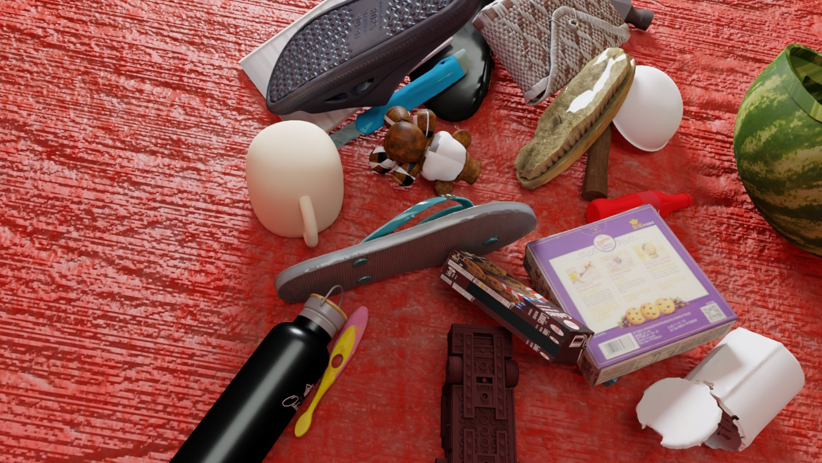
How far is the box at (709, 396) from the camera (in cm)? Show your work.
Edge pixels: (661, 444), (793, 355)
Physical size across the view ≈ 14.6 cm
Size in the image = √((793 − 661)² + (444 − 355)²) = 159 px
Focal length ≈ 590 px
Depth = focal length × physical size ÷ size in the image = 590 × 14.6 ÷ 159 = 54.2 cm
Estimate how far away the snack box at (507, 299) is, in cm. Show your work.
Edge pixels: (446, 259), (580, 354)
Physical size across the view ≈ 15.1 cm
Size in the image = √((580 − 446)² + (354 − 259)²) = 164 px
Depth = focal length × physical size ÷ size in the image = 590 × 15.1 ÷ 164 = 54.3 cm
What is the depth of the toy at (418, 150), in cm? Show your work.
Edge pixels: (384, 136), (480, 173)
Physical size across the view ≈ 11.2 cm
Size in the image = √((480 − 384)² + (173 − 136)²) = 103 px
Depth = focal length × physical size ÷ size in the image = 590 × 11.2 ÷ 103 = 64.2 cm
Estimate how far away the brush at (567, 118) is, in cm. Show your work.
Edge pixels: (630, 58), (520, 184)
Physical size across the view ≈ 18.8 cm
Size in the image = √((630 − 520)² + (184 − 58)²) = 167 px
Depth = focal length × physical size ÷ size in the image = 590 × 18.8 ÷ 167 = 66.4 cm
